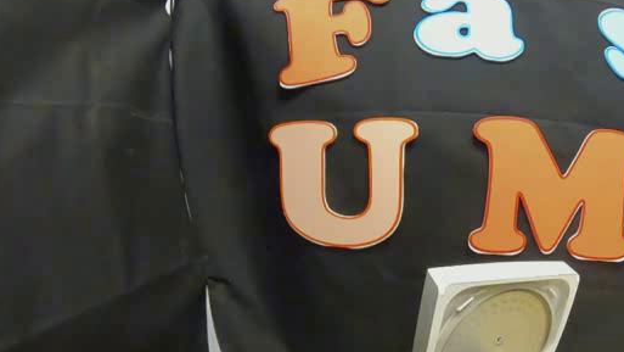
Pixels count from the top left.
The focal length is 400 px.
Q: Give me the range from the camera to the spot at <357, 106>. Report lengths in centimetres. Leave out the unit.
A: 84.0
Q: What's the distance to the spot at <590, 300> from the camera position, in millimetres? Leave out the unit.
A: 616
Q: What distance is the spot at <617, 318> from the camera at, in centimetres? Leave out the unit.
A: 58.5
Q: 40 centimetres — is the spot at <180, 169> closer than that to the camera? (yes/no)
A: no
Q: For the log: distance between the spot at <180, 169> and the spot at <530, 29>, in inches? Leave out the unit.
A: 35.2
